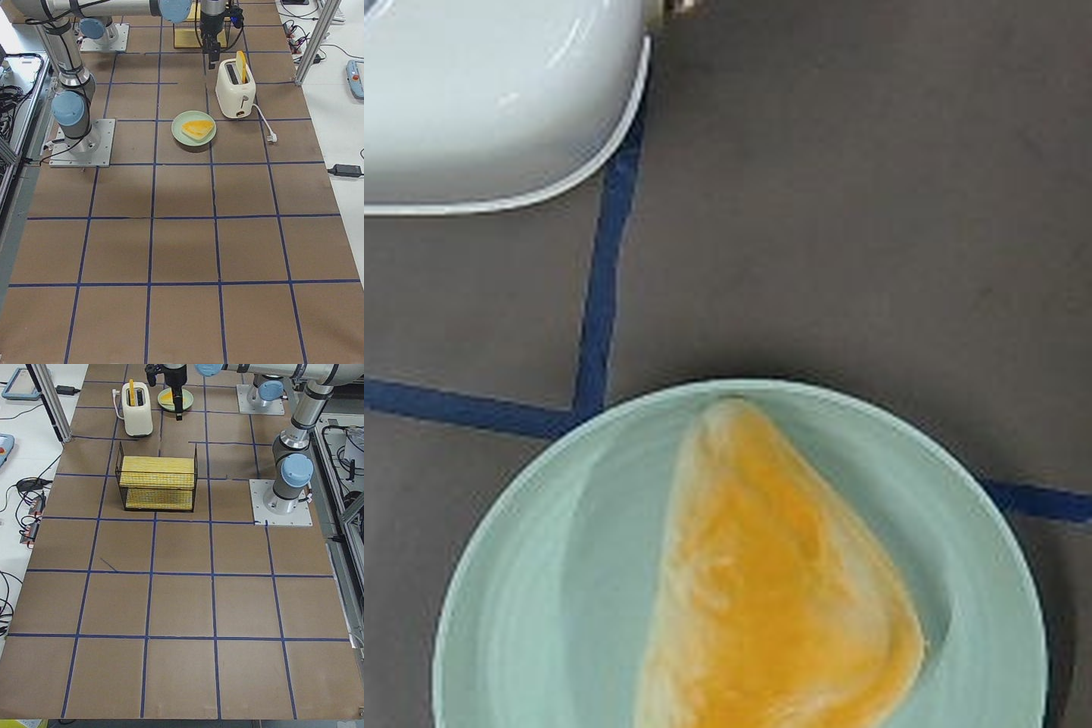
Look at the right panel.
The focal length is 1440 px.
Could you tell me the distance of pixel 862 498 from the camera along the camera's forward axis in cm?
47.0

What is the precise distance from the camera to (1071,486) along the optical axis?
0.48 m

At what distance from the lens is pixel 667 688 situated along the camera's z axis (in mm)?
438

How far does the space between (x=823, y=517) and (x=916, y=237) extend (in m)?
0.10

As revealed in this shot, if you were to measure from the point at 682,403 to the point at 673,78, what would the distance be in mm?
103

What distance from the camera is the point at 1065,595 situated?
48.7cm

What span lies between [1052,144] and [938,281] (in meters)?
0.06

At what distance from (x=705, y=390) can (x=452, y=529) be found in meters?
0.10

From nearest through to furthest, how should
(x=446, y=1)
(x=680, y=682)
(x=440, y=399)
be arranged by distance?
(x=446, y=1) → (x=680, y=682) → (x=440, y=399)

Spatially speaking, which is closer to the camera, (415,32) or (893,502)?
(415,32)

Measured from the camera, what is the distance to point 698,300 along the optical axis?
47.2 cm

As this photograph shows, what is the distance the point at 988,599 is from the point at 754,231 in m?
0.14

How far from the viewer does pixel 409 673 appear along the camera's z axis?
470mm

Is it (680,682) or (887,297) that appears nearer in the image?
(680,682)

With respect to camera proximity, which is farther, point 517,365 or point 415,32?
point 517,365

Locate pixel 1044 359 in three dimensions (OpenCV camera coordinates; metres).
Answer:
(0.105, -0.001, 0.482)

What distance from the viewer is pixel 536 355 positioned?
46.9cm

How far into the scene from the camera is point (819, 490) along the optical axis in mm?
449

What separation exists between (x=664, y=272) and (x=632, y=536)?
8.7 centimetres

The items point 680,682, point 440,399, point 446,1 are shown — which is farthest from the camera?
point 440,399

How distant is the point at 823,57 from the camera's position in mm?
472

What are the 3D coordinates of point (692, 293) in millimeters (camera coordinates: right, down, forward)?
(-12, -22, 472)

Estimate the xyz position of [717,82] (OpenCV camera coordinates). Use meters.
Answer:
(-0.004, -0.089, 0.469)
